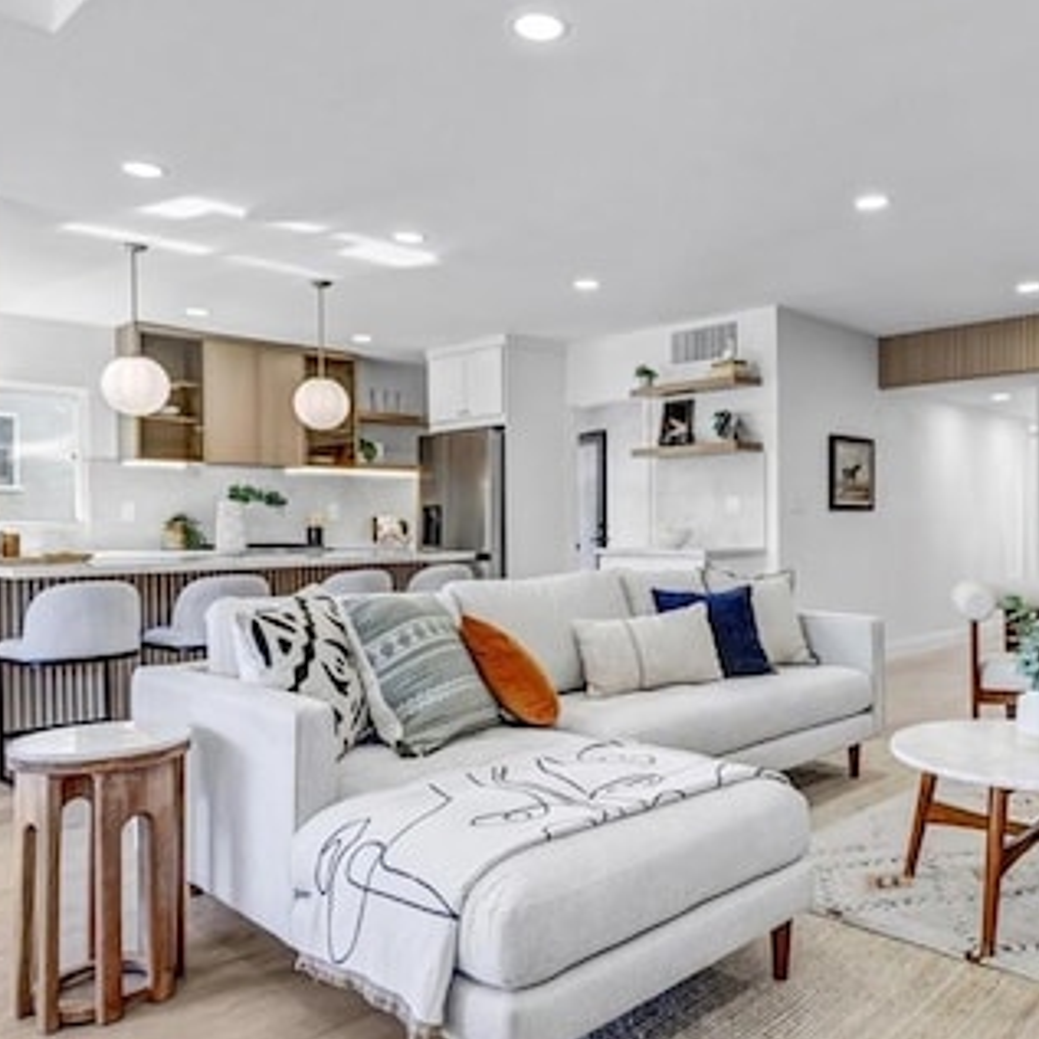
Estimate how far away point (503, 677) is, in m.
3.023
